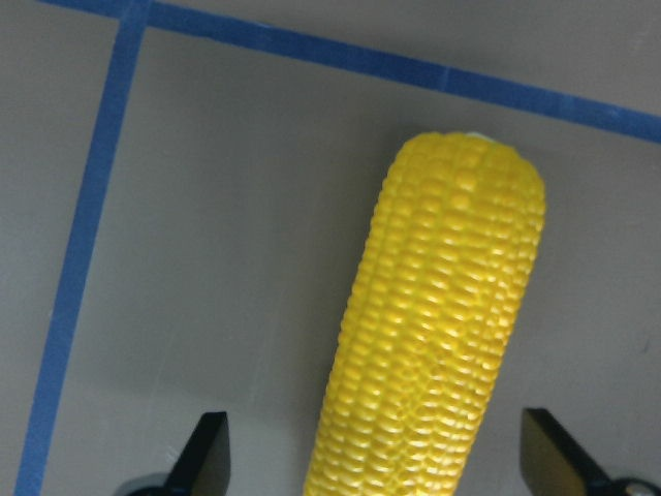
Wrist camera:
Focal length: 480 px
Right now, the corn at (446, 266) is 6.4 cm from the gripper tips.
